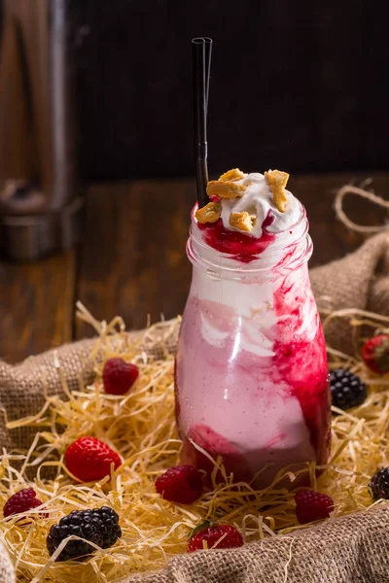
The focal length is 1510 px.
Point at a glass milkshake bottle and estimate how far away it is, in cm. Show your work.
Position in the image: (251, 335)
Edge pixels: (248, 175), (257, 487)
Size in pixels = sqrt((257 - 248)^2 + (487 - 175)^2) = 312 px
Actual size: about 13.9 cm
Distance from the camera = focal length * actual size / size in pixels = 1510 * 13.9 / 312 = 67.3 cm
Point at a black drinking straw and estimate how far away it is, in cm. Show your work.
Position in the image: (201, 113)
Edge pixels: (201, 39), (201, 206)
Size in pixels = 206 - 39 = 167 px
Actual size: about 7.1 cm
Distance from the camera = focal length * actual size / size in pixels = 1510 * 7.1 / 167 = 64.2 cm
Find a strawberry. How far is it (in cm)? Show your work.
Position in the image: (214, 537)
Edge pixels: (190, 538), (241, 535)
Size in pixels = sqrt((241 - 190)^2 + (538 - 535)^2) = 51 px
Actual size: about 2.3 cm
Distance from the camera = focal length * actual size / size in pixels = 1510 * 2.3 / 51 = 68.1 cm
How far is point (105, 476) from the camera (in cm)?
71.7
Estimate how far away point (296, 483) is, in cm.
70.5
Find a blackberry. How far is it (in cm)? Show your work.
Position in the image: (86, 530)
Edge pixels: (47, 545), (118, 520)
Size in pixels = sqrt((118 - 47)^2 + (545 - 520)^2) = 75 px
Actual size: about 3.3 cm
Distance from the camera = focal length * actual size / size in pixels = 1510 * 3.3 / 75 = 66.4 cm
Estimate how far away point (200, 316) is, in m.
0.676
